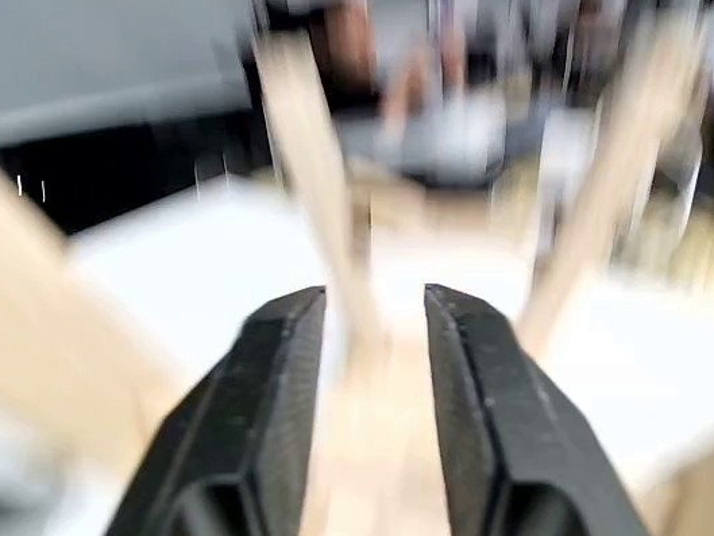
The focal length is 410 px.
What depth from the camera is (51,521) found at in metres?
0.243

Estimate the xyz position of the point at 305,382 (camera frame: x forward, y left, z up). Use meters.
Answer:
(0.078, 0.010, -0.022)

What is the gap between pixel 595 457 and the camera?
0.057 meters

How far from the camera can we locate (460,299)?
82mm

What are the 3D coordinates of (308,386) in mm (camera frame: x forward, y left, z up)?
(80, 9, -23)

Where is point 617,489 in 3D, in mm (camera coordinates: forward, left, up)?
(54, -35, -30)

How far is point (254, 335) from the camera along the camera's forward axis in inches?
2.88

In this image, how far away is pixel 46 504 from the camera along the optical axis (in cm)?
25.3

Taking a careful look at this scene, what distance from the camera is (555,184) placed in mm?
515

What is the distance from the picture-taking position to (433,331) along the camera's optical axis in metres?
0.086

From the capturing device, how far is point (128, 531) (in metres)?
0.051

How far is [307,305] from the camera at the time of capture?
3.23 inches
